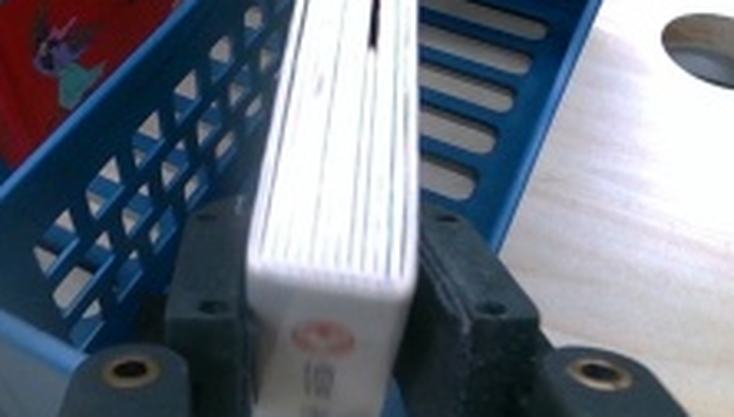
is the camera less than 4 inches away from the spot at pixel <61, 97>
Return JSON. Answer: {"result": false}
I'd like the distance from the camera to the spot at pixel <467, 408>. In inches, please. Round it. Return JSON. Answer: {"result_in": 3}
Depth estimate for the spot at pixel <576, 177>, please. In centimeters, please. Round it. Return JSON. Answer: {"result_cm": 27}
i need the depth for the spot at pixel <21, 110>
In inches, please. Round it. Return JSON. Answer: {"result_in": 8}
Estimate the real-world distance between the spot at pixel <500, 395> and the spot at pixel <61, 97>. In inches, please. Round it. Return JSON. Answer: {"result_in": 7}
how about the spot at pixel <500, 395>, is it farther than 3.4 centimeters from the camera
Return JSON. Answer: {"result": true}
